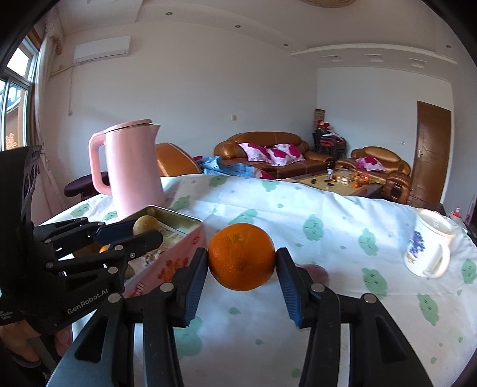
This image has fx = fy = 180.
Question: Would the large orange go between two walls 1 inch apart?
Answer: No

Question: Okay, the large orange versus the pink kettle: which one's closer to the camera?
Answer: large orange

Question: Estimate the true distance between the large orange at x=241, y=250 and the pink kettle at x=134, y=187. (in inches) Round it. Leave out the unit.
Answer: 14

